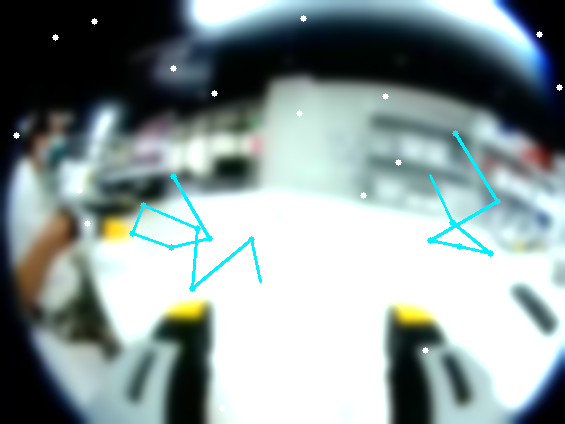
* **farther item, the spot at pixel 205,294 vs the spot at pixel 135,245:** spot at pixel 135,245
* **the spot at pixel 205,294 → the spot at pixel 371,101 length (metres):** 3.0
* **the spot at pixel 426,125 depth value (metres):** 1.6
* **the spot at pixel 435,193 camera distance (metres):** 1.9
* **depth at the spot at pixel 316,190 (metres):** 2.8
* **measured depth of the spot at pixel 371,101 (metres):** 2.2
